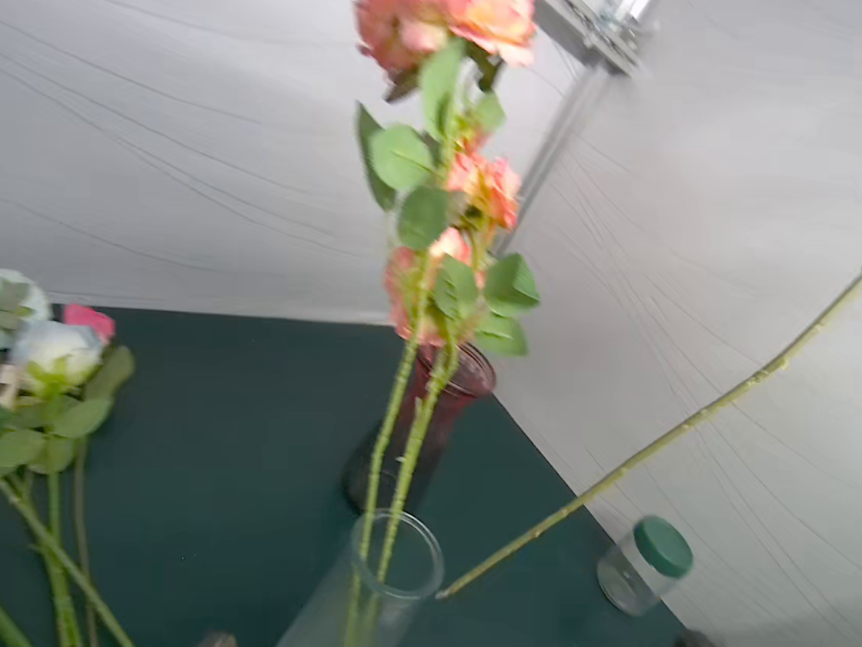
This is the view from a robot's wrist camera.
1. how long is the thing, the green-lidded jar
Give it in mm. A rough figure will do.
approximately 127 mm
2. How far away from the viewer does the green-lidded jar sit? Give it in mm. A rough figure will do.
approximately 677 mm
